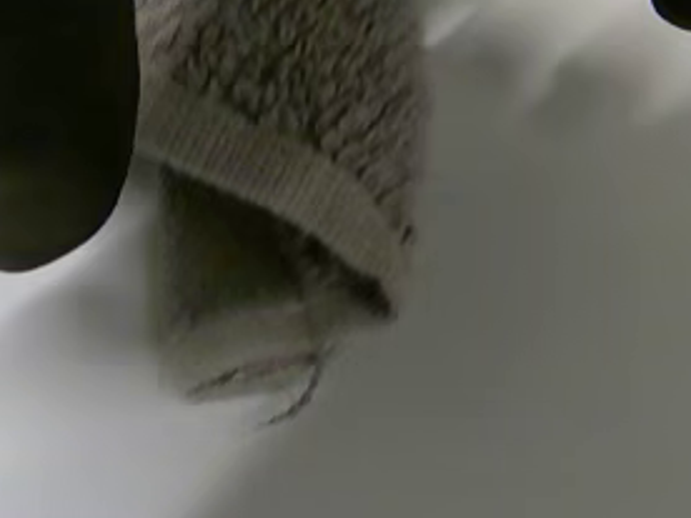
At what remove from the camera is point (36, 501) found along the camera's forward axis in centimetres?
16.0

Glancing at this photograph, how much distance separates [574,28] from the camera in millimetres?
263

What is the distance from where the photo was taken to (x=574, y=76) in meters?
0.244

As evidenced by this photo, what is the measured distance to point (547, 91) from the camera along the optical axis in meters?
0.239

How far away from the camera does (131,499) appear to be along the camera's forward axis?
161mm

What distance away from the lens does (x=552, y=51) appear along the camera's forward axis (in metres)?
0.255
